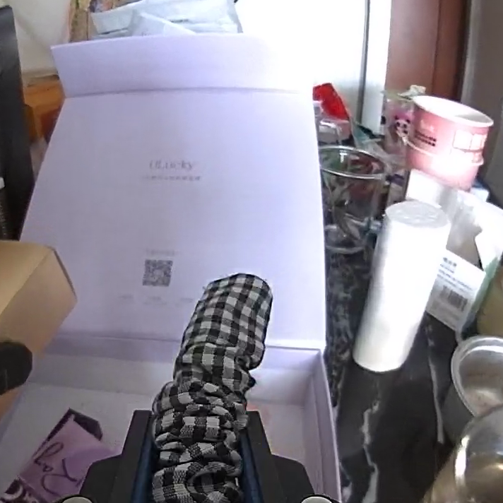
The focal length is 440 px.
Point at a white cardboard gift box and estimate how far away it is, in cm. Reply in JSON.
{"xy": [179, 175], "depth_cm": 31.2}
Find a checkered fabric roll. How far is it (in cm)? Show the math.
Pixel: (199, 411)
Edge pixels: (153, 419), (243, 430)
Apparent size = sqrt((243 - 153)**2 + (430 - 419)**2) = 91 px
Real size ~ 2.3 cm
Depth = focal length * real size / apparent size = 440 * 2.3 / 91 = 11.1 cm
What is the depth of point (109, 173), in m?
0.320
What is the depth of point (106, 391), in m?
0.312
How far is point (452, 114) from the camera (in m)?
0.332
